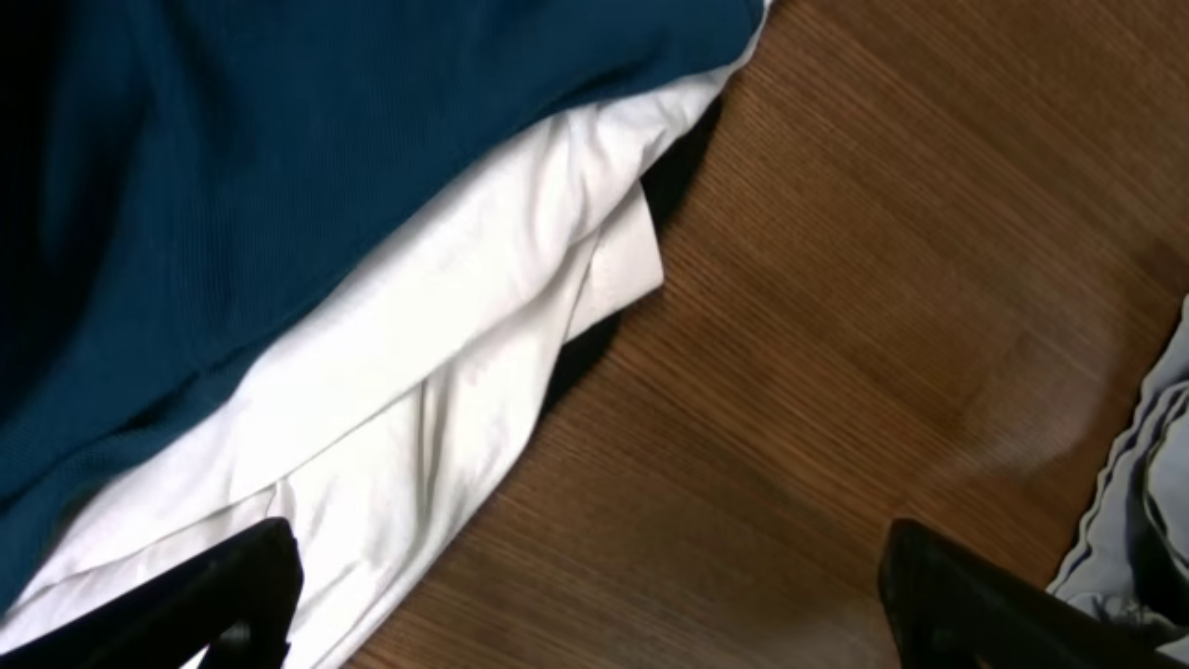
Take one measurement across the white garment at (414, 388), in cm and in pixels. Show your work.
Actual span ~ 7.2 cm
Endpoints: (332, 295), (497, 482)
Span in pixels = sqrt((497 - 332)**2 + (482 - 295)**2) = 249 px
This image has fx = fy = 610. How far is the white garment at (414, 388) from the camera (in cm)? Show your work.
Depth = focal length * actual span / span in pixels = 610 * 7.2 / 249 = 17.6 cm
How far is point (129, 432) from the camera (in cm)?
16.0
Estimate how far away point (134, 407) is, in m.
0.156
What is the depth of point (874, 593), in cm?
22.6
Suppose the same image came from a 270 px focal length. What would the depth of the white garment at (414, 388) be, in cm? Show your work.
Depth = focal length * actual span / span in pixels = 270 * 7.2 / 249 = 7.8 cm
